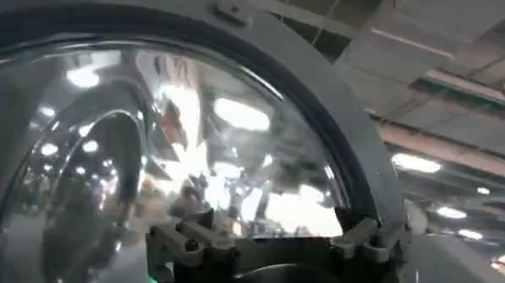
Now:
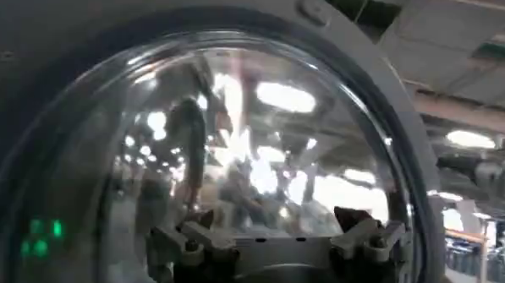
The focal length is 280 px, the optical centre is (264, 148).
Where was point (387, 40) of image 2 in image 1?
[340, 67]
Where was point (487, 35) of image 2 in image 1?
[421, 71]
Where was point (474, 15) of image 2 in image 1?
[410, 53]
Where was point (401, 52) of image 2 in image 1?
[350, 80]
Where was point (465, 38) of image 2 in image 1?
[404, 72]
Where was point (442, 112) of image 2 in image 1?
[387, 137]
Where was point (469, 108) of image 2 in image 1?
[410, 134]
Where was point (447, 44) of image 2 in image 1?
[390, 75]
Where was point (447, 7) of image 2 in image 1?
[388, 43]
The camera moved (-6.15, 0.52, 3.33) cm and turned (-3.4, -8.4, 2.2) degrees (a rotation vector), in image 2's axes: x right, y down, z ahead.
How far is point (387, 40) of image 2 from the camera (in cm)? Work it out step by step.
Match in image 1: (340, 67)
Lens distortion: small
Corrected for the turn = (340, 67) rotated by (3.4, 8.4, -2.2) degrees = (385, 40)
Parallax in x = 385 - 387 = -2 px, too small to triangulate
Depth by eye ≈ 421.9 cm
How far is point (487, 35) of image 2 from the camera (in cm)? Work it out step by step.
Match in image 1: (421, 71)
Lens distortion: small
Corrected for the turn = (421, 71) rotated by (3.4, 8.4, -2.2) degrees = (480, 36)
Parallax in x = 480 - 487 = -7 px, too small to triangulate
Depth by eye ≈ 351.4 cm
